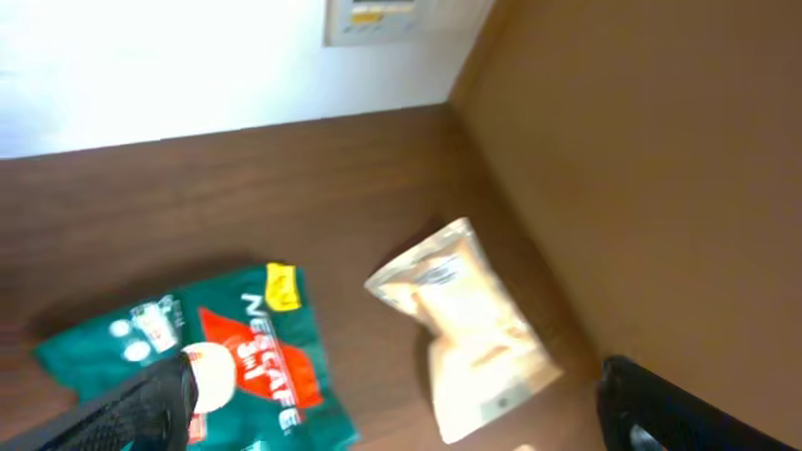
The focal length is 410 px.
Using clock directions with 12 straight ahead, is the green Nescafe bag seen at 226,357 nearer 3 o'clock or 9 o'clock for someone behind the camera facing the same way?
9 o'clock
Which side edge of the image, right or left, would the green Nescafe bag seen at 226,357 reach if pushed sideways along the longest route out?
right
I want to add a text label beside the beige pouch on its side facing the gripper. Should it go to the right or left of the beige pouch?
left
